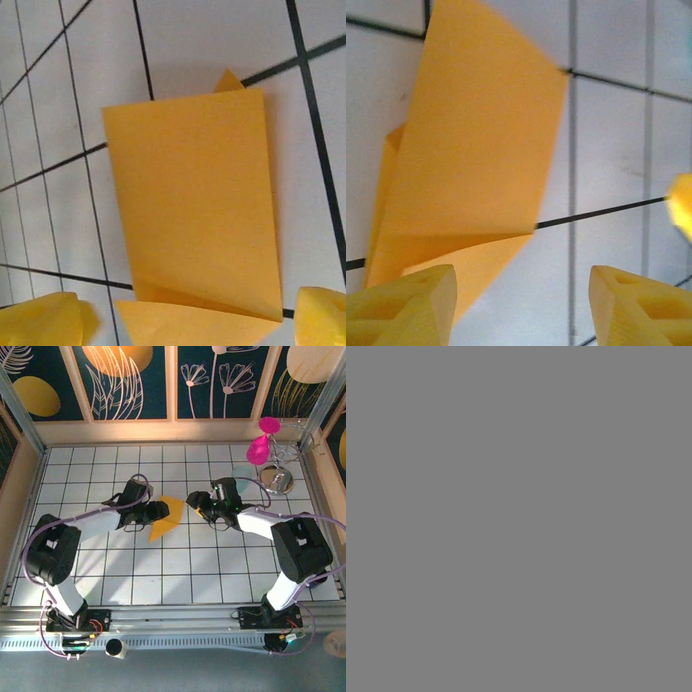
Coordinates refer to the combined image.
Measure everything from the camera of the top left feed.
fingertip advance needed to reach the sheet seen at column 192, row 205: 4 inches
